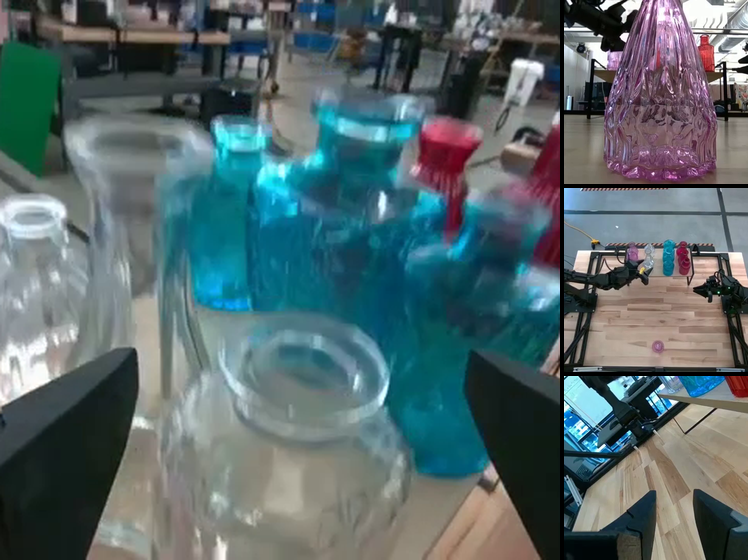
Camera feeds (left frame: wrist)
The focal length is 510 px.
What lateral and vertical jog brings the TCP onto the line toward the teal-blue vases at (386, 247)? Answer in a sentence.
To face the teal-blue vases at (386, 247) head-on, the hand should translate 39 mm right and 0 mm up.
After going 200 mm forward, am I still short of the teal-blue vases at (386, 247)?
no
